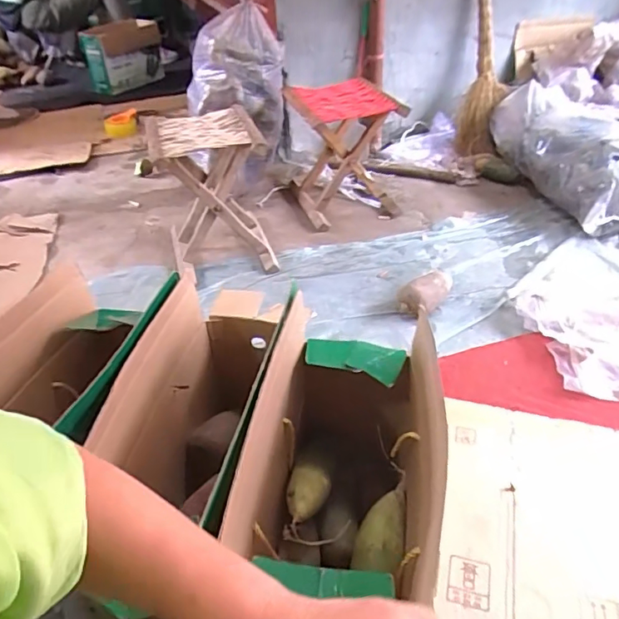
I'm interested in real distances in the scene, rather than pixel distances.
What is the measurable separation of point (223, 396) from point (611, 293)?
933 millimetres

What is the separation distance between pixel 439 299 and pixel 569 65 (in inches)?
50.29

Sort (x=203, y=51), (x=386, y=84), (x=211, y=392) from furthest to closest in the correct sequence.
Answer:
(x=386, y=84), (x=203, y=51), (x=211, y=392)

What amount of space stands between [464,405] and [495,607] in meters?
0.34

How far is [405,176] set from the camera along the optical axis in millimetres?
1735

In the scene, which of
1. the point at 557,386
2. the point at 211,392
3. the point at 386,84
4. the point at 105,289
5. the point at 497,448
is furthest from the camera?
the point at 386,84

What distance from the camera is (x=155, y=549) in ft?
0.98

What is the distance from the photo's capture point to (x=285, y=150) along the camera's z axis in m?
1.87

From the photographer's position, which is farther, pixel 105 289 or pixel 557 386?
pixel 105 289

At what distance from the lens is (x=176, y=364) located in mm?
643

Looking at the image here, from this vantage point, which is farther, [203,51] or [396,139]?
[396,139]

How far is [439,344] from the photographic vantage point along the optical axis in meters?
1.08

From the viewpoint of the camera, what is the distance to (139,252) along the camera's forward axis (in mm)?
1457

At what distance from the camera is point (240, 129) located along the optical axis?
1209 millimetres

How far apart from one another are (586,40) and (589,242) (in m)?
0.86

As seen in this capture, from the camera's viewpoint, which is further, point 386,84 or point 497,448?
point 386,84

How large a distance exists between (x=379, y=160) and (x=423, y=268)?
2.106 feet

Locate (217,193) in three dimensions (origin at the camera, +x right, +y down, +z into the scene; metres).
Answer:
(-0.223, -0.281, 1.250)

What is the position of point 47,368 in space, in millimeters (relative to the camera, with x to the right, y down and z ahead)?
(-342, 78, 673)

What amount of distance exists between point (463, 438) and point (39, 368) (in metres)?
0.67

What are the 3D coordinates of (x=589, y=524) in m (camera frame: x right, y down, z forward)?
(0.411, 0.316, 0.757)

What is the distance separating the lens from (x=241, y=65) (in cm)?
147.7

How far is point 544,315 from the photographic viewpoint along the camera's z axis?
1083 mm
